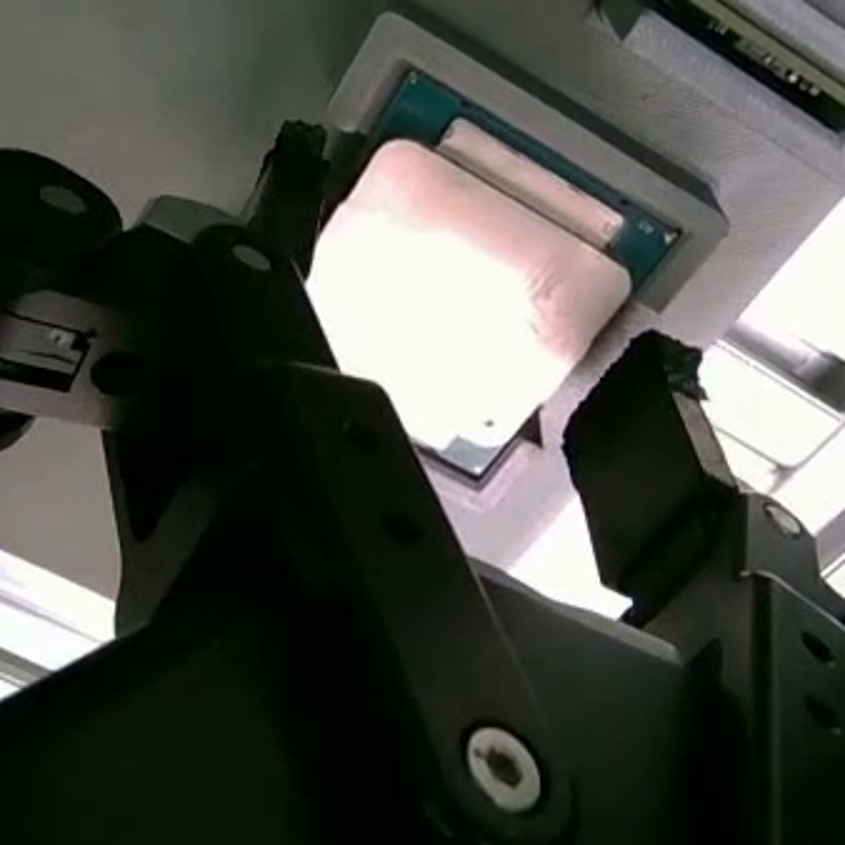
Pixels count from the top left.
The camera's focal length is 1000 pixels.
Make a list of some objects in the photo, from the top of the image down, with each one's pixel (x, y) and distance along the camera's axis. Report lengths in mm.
gray plastic block: [398, 43]; 132 mm
gray square holder: [496, 516]; 188 mm

